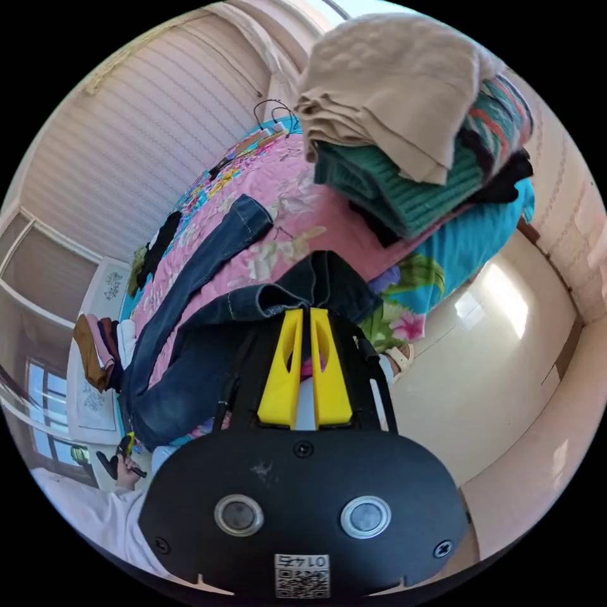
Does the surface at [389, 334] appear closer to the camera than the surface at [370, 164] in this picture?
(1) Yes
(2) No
(2) No
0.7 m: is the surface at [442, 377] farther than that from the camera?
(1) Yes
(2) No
(2) No
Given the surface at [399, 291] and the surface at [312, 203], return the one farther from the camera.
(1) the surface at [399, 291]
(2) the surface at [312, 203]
(2) the surface at [312, 203]
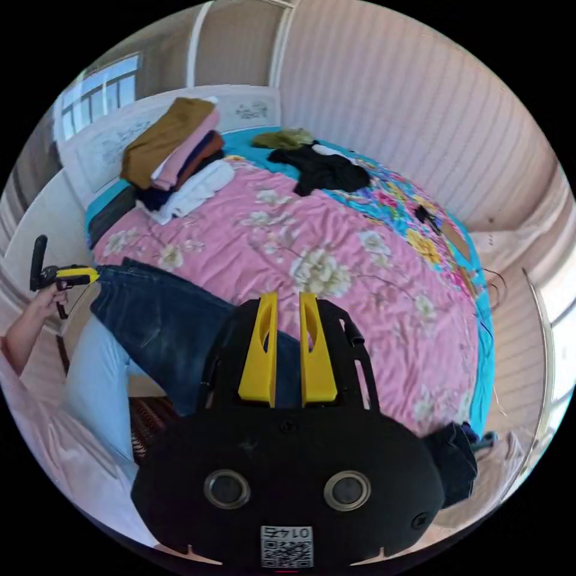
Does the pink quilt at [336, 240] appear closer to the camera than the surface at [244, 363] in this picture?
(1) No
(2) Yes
(1) No
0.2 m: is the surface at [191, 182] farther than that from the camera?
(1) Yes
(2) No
(1) Yes
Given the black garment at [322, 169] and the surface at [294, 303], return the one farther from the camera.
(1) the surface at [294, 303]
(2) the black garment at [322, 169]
(2) the black garment at [322, 169]
